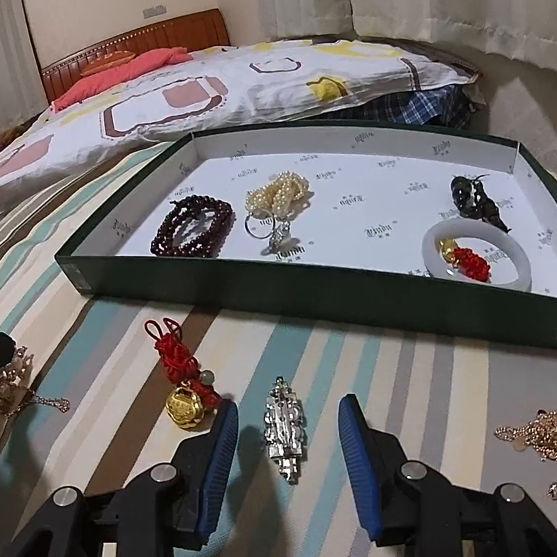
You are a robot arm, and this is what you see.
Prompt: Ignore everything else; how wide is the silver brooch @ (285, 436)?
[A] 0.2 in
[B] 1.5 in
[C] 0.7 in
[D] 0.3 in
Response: C

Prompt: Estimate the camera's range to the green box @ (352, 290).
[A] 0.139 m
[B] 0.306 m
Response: A

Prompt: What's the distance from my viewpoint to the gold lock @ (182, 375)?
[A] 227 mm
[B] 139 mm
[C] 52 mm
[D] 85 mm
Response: B

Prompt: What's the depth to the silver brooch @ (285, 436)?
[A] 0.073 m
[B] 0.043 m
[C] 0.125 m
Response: C

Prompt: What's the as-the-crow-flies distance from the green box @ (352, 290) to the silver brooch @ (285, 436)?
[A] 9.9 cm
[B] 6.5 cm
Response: B

